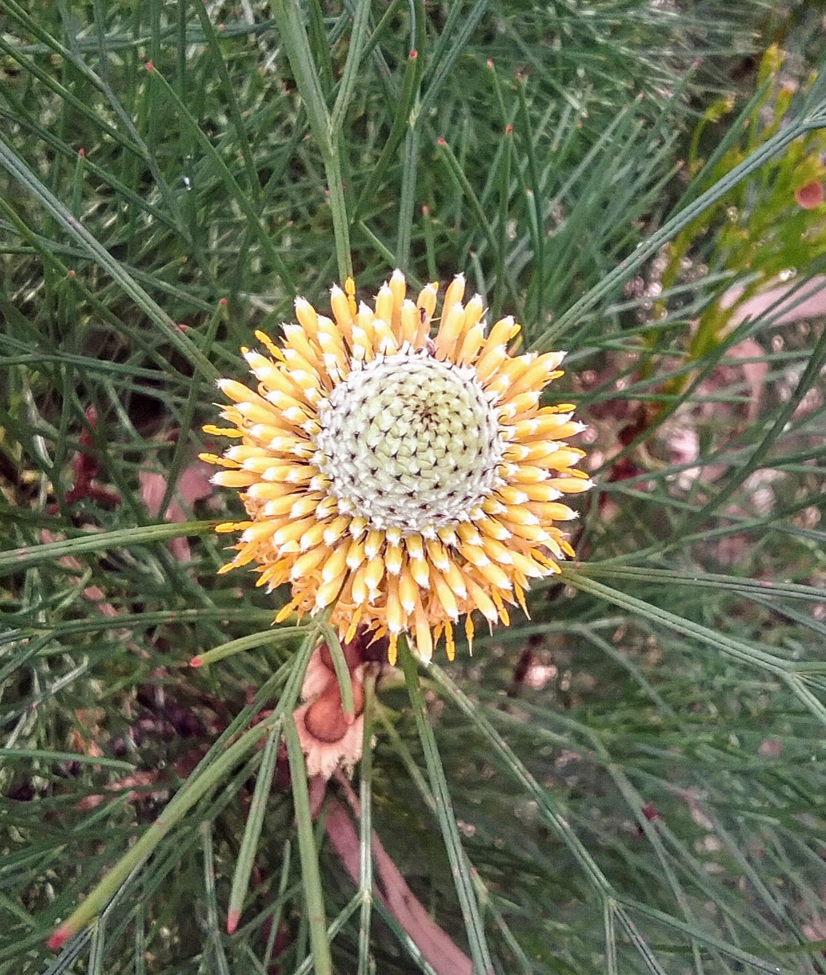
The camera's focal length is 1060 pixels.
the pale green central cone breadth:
18 mm.
